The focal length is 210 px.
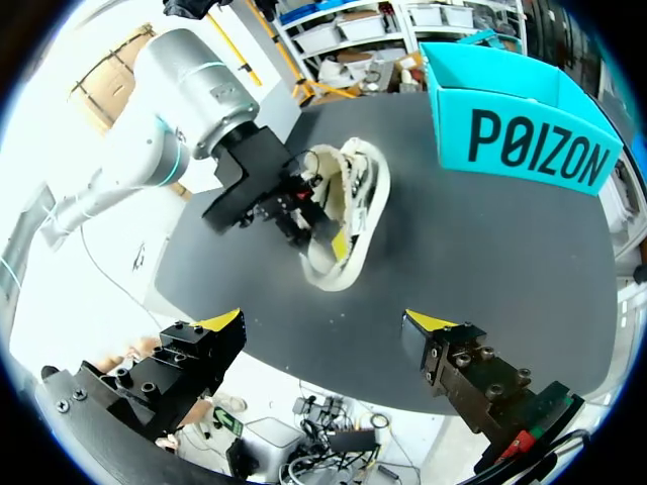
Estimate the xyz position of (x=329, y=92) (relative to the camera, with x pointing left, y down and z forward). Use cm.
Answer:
(-4.6, -169.2, 203.1)

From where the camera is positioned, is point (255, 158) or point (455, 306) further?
point (455, 306)

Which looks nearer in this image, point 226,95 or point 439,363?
point 439,363

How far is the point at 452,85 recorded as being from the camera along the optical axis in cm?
34.9

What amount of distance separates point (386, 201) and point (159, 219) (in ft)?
4.911

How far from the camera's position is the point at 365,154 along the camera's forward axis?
1.035ft

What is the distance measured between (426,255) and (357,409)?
0.819 meters

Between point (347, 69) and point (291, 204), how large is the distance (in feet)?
8.257

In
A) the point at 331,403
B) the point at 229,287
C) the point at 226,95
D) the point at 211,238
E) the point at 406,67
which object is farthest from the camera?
the point at 406,67

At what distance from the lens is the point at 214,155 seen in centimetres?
19.2

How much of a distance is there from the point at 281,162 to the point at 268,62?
217.6cm

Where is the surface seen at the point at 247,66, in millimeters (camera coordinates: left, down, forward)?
(541, -1211, 1046)

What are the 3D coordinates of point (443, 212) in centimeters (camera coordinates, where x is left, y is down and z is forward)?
(-17.8, -4.2, 28.6)

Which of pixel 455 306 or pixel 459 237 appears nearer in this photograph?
pixel 455 306

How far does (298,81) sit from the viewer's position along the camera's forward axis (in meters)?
1.695

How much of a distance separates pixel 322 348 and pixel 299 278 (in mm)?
116

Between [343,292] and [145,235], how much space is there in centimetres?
146.4

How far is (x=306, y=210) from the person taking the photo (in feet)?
0.791

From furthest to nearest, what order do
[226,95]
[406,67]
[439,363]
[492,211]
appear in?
[406,67] > [492,211] > [226,95] > [439,363]

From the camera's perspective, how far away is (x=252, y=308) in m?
0.346

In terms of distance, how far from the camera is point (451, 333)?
71 millimetres

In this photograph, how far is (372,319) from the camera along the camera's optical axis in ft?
0.868

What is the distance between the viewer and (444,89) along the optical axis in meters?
0.188
